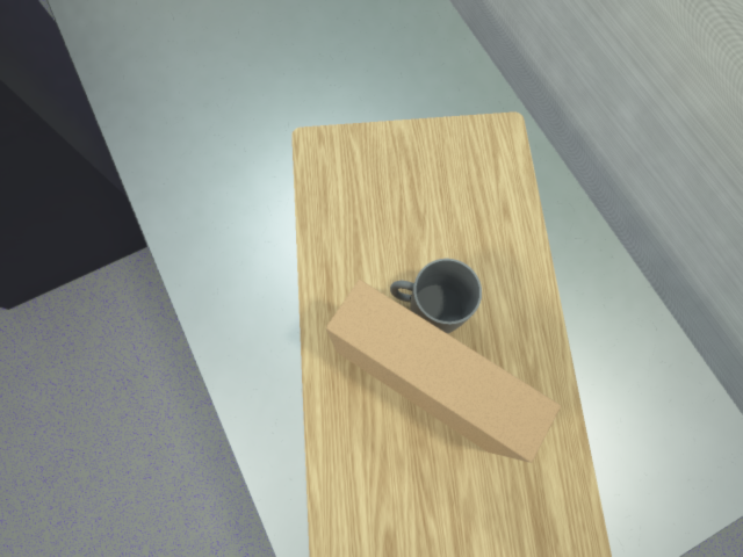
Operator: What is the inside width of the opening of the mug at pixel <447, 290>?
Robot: approx. 7.3 centimeters
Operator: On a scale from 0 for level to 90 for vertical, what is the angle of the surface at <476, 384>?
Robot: approx. 0 degrees
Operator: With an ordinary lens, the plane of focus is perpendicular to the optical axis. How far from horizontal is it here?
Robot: approx. 17 degrees
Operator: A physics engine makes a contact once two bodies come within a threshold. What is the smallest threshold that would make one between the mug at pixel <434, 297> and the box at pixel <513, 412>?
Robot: approx. 2.2 centimeters
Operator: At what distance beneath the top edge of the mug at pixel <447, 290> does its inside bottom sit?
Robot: approx. 9.4 centimeters
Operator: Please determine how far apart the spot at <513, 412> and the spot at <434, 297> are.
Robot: approx. 23.3 centimeters
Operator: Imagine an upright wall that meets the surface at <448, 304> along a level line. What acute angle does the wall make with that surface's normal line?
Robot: approx. 0 degrees
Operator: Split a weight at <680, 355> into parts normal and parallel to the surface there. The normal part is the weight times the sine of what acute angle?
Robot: approx. 90 degrees
